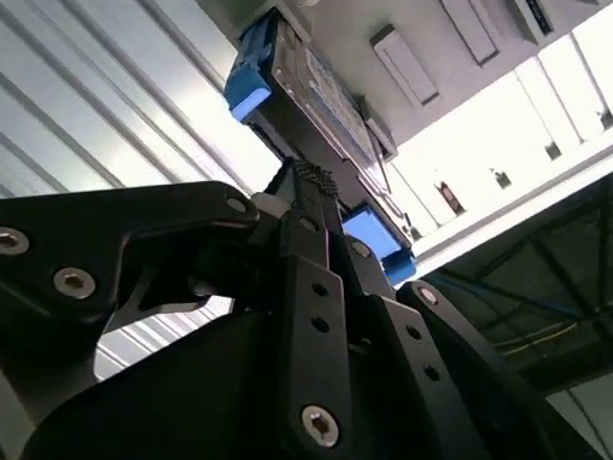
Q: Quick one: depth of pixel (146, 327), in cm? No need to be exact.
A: ~46cm
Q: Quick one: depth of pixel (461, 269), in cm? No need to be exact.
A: ~144cm
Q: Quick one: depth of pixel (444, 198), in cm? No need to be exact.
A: ~39cm
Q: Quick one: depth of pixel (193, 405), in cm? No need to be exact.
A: ~7cm
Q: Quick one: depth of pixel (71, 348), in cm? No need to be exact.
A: ~7cm
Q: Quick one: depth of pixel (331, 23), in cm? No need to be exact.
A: ~30cm
